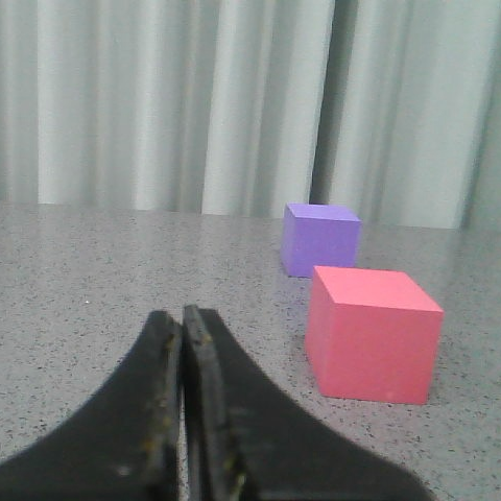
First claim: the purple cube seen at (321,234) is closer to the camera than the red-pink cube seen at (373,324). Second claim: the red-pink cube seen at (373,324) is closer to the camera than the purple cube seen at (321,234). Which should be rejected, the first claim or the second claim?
the first claim

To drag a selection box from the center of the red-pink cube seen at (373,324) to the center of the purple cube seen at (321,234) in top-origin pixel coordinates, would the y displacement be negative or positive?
negative

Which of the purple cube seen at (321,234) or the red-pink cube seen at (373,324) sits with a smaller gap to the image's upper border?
the purple cube

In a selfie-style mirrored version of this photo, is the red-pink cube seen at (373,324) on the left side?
yes

